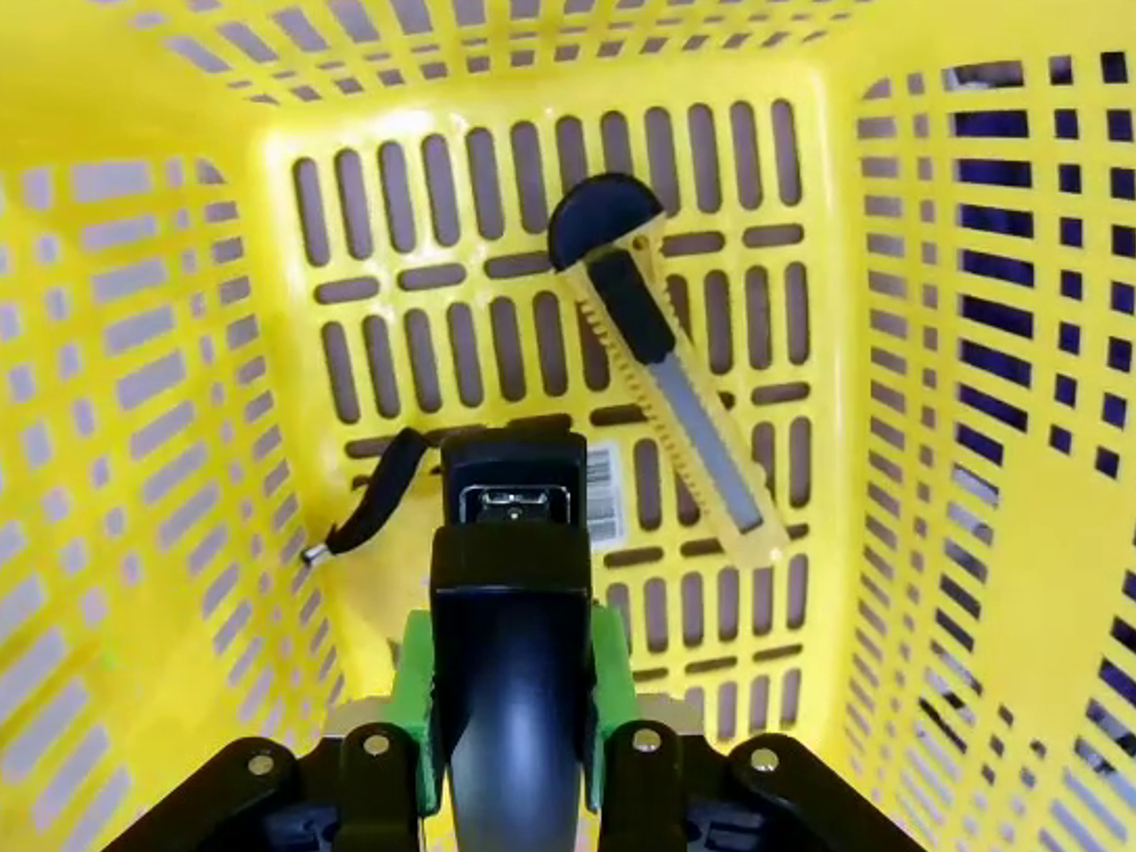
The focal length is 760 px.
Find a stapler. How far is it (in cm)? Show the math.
Pixel: (508, 642)
Edge pixels: (435, 662), (594, 657)
Size in pixels = √((594 − 435)² + (662 − 657)²) = 159 px
Real size ≈ 2.6 cm
Distance = focal length × real size ÷ size in pixels = 760 × 2.6 ÷ 159 = 12.4 cm
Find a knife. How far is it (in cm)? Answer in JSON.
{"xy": [671, 372], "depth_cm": 23.3}
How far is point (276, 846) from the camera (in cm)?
9.0
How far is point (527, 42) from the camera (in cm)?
17.7
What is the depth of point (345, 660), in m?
0.267
